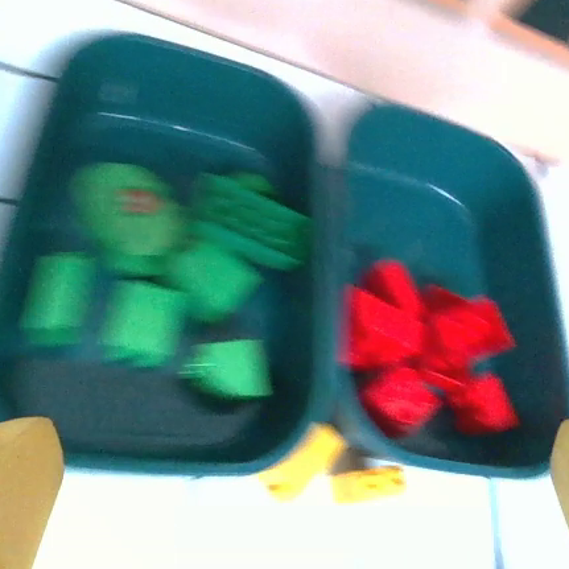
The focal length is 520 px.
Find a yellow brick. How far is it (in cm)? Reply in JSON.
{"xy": [358, 486], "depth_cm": 27.1}
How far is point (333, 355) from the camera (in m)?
0.266
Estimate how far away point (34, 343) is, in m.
0.274
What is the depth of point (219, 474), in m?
0.223
